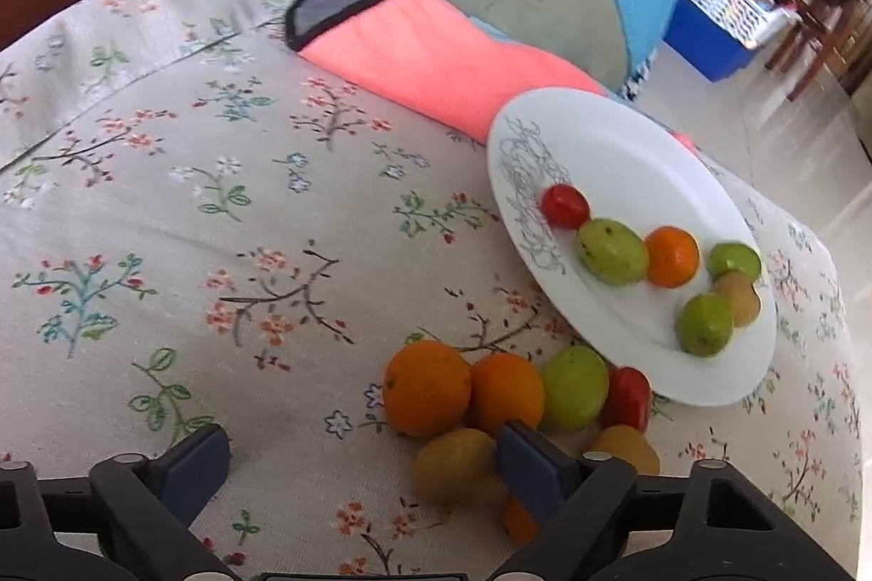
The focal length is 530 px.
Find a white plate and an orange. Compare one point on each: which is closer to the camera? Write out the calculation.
White plate: pixel (634, 176), depth: about 28.5 cm
Orange: pixel (426, 375), depth: about 16.5 cm
Comparison: 16.5 < 28.5
Closer to the camera: orange
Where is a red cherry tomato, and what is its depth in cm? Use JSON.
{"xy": [563, 204], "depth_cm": 22.9}
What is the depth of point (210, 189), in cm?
21.4
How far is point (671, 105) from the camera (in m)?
1.14
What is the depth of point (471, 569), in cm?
15.8
